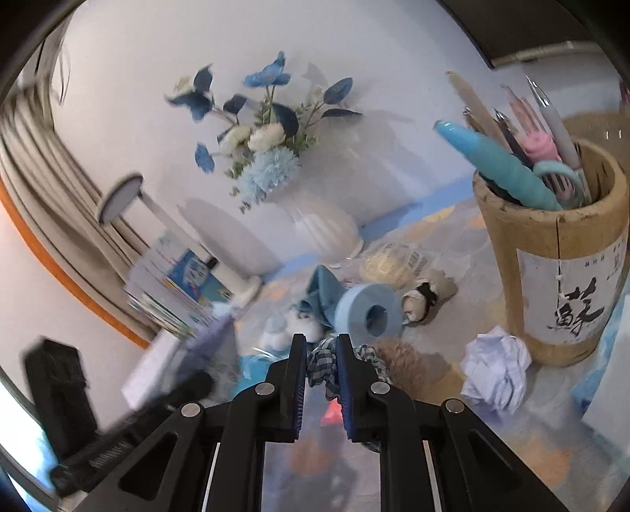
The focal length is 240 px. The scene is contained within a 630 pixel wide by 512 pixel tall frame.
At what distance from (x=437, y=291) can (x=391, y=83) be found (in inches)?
12.07

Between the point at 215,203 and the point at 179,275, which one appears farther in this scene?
the point at 179,275

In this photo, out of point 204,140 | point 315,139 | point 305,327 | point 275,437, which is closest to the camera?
point 275,437

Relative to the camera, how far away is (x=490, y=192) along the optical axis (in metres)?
0.081

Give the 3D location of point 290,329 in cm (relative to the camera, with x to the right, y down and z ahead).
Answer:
(-3.0, 5.9, 27.0)

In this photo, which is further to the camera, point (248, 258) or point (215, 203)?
point (248, 258)

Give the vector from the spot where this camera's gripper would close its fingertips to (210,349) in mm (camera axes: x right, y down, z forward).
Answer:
(-68, 9, 8)

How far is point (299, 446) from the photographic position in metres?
0.194

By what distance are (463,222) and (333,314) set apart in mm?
198

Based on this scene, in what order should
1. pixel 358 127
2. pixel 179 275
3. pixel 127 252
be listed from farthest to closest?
pixel 127 252 → pixel 179 275 → pixel 358 127

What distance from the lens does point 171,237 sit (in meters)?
0.626

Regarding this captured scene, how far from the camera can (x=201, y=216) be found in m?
0.577

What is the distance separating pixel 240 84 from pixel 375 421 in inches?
18.91

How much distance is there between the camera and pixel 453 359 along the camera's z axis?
0.162 meters

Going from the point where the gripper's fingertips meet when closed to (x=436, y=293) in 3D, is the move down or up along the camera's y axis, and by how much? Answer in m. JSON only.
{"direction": "up", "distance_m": 0.022}

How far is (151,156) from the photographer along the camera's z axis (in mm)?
470

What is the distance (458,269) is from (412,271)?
0.168 ft

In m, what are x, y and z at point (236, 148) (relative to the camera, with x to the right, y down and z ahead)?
(-0.120, -0.192, 0.307)

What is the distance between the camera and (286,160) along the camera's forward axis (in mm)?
290

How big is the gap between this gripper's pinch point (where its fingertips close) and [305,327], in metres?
0.134

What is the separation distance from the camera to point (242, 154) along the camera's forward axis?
31.9 cm

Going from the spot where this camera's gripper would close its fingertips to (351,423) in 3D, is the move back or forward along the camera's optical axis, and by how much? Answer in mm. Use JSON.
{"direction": "back", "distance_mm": 66}

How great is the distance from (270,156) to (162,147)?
394 millimetres

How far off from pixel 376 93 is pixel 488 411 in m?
0.405

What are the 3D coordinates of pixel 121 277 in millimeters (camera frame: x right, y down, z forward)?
(-719, 3, 668)

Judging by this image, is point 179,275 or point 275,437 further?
point 179,275

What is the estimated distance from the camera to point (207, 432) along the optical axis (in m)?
0.058
